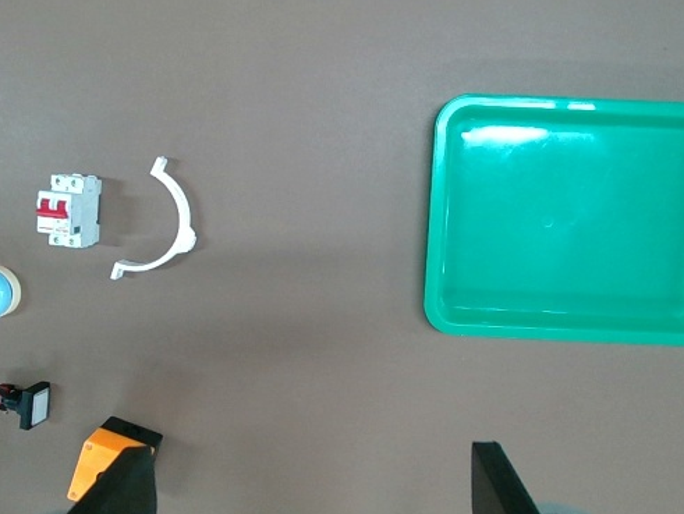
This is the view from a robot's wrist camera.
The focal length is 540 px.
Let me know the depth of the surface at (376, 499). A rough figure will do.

Approximately 67 cm.

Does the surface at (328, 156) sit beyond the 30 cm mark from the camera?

Yep

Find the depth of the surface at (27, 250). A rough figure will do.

Roughly 64 cm.

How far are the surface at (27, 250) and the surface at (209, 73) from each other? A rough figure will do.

Looks like 30 cm.

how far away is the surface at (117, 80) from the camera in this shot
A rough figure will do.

The camera is 60 cm from the surface at (117, 80).

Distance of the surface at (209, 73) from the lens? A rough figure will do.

60 cm from the camera.

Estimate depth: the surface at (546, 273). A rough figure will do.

Close to 62 cm.

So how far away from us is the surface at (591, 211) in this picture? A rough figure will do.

That's 60 cm.

